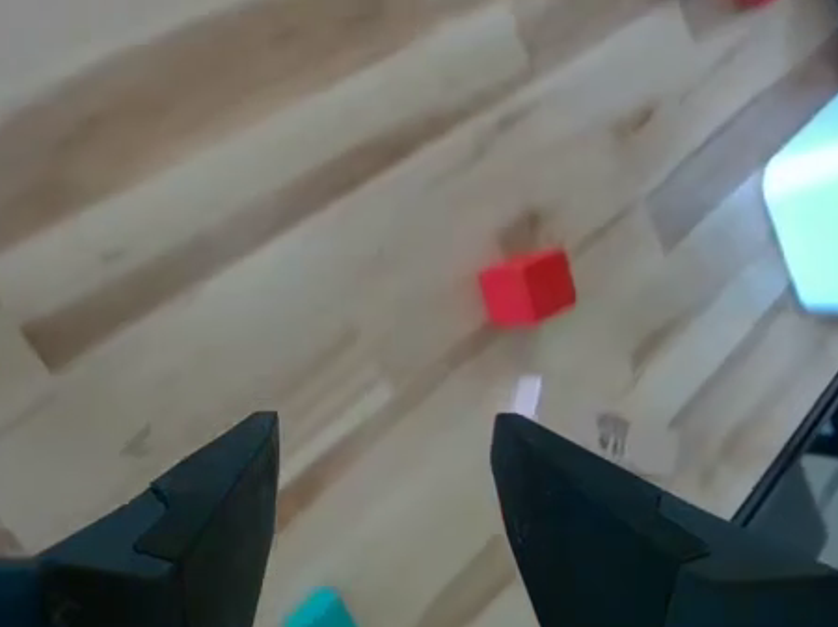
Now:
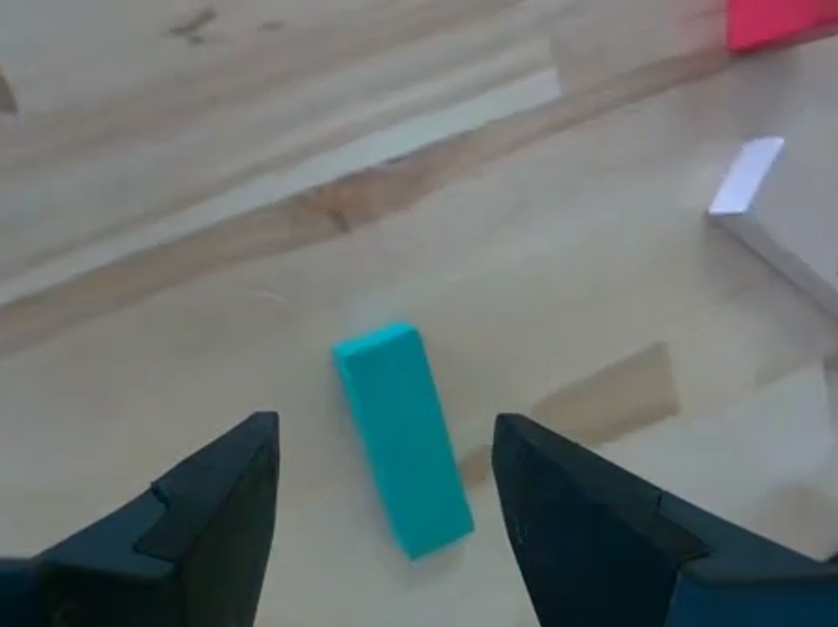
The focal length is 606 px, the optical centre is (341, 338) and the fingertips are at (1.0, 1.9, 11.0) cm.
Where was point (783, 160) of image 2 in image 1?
[545, 386]
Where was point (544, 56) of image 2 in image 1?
[377, 374]
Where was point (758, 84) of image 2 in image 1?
[517, 346]
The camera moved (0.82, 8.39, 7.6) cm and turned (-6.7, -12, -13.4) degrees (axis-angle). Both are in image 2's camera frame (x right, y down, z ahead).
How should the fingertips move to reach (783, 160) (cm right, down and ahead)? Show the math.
In image 1: (545, 386)
Lens distortion: small
With the camera's turn undone = (545, 386) rotated by (6.7, 12, 13.4) degrees = (686, 382)
Disparity in y = 382 - 160 = 222 px
Pixels from centre = 382 - 338 = 44 px
Depth = (focal length * move down - pixels from centre * move ahead) / disparity = (606 * 8.39 - 44 * 7.6) / 222 = (5084.34 - 334.4) / 222 = 4749.94 / 222 = 21.4 cm
Right of the camera: about 15.8 cm
Down from the camera: about -6.4 cm
Offset = (right, down, depth) - fingertips = (15.8, -6.4, 21.4) - (1.0, 1.9, 11.0) = (14.8, -8.3, 10.4) cm
Between the fingers? no
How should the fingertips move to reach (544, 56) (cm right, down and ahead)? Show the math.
In image 1: (377, 374)
Lens distortion: small
With the camera's turn undone = (377, 374) rotated by (6.7, 12, 13.4) degrees = (505, 326)
Disparity in y = 326 - 56 = 270 px
Pixels from centre = 326 - 338 = -12 px
Depth = (focal length * move down - pixels from centre * move ahead) / disparity = (606 * 8.39 - (-12) * 7.6) / 270 = (5084.34 - (-91.2)) / 270 = 5175.54 / 270 = 19.2 cm
Right of the camera: about 6.5 cm
Down from the camera: about -9.0 cm
Offset = (right, down, depth) - fingertips = (6.5, -9.0, 19.2) - (1.0, 1.9, 11.0) = (5.5, -10.9, 8.2) cm
Between the fingers? no
